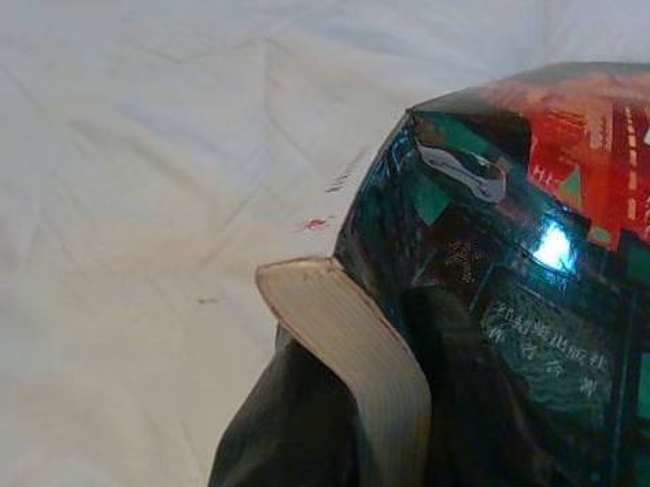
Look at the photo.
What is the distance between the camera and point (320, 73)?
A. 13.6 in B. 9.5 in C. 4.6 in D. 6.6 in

B. 9.5 in

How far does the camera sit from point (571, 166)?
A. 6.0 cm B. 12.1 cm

B. 12.1 cm

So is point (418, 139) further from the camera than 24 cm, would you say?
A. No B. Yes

A. No

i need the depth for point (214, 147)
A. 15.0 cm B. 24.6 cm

B. 24.6 cm

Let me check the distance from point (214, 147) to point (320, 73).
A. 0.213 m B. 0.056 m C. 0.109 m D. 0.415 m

B. 0.056 m

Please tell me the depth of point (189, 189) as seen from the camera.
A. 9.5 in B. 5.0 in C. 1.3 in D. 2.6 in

A. 9.5 in

